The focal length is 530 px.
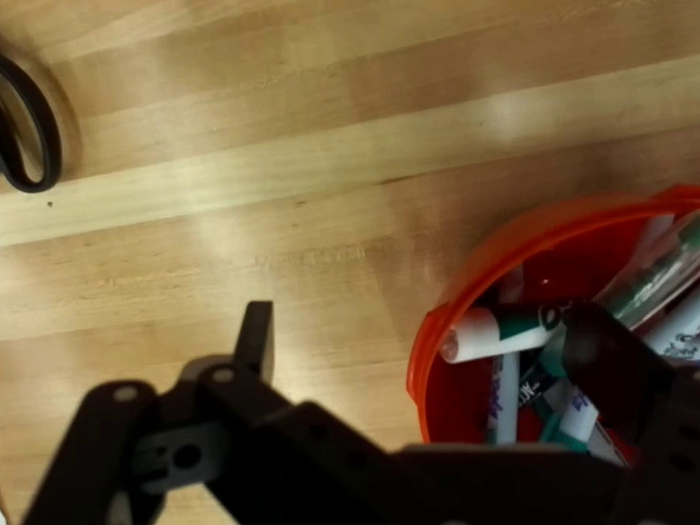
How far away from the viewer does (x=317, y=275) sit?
0.262 meters

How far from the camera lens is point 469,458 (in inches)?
3.69

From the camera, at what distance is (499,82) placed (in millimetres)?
223

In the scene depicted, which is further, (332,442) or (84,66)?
(84,66)

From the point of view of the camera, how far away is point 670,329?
0.577 feet

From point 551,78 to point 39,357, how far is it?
0.979 ft

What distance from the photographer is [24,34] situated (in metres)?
0.234

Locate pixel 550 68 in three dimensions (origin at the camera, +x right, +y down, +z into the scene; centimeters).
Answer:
(8.0, -7.8, 22.0)

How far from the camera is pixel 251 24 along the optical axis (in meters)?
0.224

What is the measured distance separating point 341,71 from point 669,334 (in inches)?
6.17

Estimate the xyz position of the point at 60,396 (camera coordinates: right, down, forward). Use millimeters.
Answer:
(-170, 79, 305)

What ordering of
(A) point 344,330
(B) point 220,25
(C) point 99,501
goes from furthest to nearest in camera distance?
(A) point 344,330
(B) point 220,25
(C) point 99,501

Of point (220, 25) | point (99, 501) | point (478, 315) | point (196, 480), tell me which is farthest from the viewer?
point (220, 25)

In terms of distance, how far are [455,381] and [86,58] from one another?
0.713 ft

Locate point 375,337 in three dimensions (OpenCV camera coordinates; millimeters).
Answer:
(13, 38, 271)

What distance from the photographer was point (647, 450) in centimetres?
8.9

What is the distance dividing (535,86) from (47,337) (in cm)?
27.9

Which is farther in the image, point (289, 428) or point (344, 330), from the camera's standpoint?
point (344, 330)

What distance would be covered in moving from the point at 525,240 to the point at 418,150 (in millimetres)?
77

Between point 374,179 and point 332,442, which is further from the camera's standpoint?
point 374,179

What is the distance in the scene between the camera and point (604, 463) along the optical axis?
95mm

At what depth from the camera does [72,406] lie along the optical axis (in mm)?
307

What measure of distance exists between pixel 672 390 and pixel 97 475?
0.366 ft
